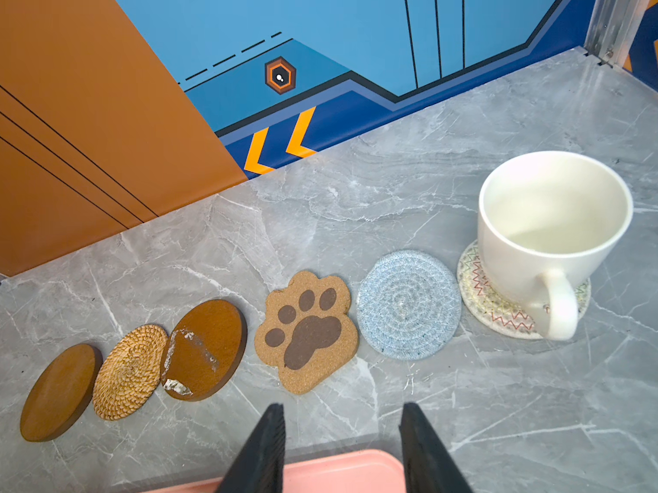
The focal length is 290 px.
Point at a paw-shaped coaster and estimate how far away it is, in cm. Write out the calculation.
Position in the image: (306, 330)
Edge pixels: (264, 362), (350, 296)
Span in the image = √((350 − 264)² + (362 − 296)²) = 108 px
Actual span ≈ 11.2 cm
Distance from the camera = focal length × actual span ÷ span in the image = 290 × 11.2 ÷ 108 = 30.1 cm
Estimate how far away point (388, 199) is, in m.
0.378
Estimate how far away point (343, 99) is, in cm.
45.4
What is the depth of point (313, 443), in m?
0.258
